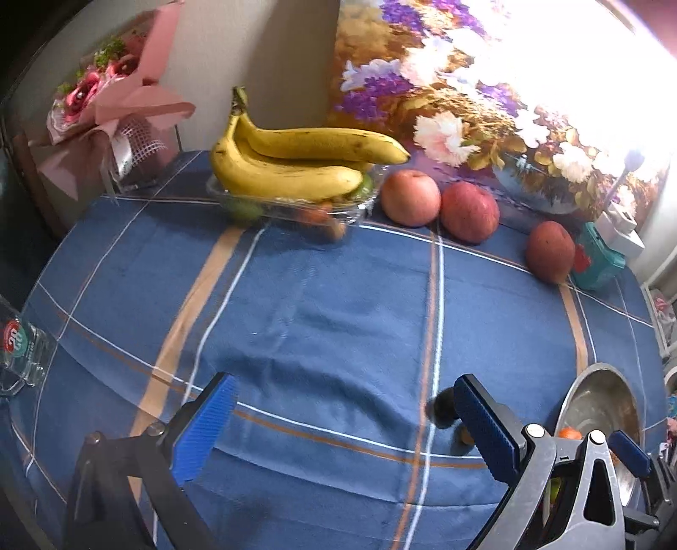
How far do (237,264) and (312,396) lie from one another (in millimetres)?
153

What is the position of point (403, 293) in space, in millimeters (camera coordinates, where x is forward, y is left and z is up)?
(245, -59, 3)

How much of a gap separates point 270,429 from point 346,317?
11.4 cm

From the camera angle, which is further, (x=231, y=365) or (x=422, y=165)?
(x=422, y=165)

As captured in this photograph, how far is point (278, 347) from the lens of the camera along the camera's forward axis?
20.6 cm

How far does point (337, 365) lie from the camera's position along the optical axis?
0.201 metres

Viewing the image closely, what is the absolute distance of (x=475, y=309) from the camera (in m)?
0.241

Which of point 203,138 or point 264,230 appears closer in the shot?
point 264,230

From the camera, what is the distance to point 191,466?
62 mm

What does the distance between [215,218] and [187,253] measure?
0.199 feet

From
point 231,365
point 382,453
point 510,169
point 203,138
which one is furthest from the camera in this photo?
point 203,138

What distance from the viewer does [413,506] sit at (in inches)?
5.69

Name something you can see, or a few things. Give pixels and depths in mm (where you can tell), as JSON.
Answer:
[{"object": "tray", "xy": [356, 210], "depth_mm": 233}, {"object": "bouquet", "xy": [106, 110]}, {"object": "bananas", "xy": [288, 165], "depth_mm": 253}, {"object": "blue cloth", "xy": [339, 322], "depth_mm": 224}]

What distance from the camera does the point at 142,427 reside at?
15.4 centimetres

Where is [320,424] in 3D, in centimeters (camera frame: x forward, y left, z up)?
(17.8, 1.6, -9.5)

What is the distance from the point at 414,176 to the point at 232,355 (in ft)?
0.869

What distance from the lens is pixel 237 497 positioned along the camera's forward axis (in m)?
0.139

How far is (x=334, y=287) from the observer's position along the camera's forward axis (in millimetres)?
244
